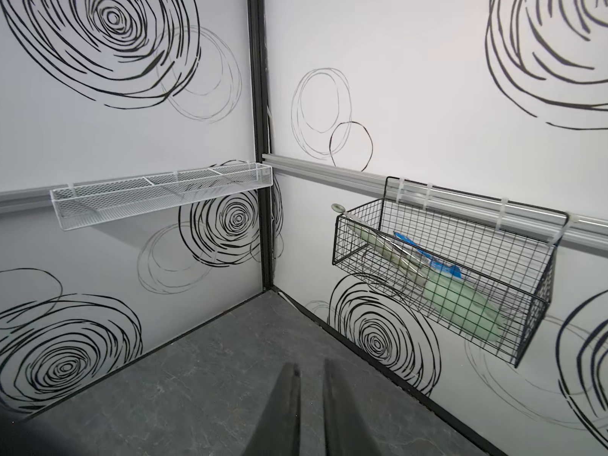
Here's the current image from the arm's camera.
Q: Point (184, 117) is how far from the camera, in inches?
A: 24.4 in
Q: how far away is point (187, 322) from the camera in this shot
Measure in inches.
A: 30.4 in
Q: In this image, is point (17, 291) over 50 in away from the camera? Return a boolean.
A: False
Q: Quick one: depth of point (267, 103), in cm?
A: 73.6 cm
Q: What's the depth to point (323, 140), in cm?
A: 63.7 cm
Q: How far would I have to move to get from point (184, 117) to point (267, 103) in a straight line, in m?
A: 0.234 m
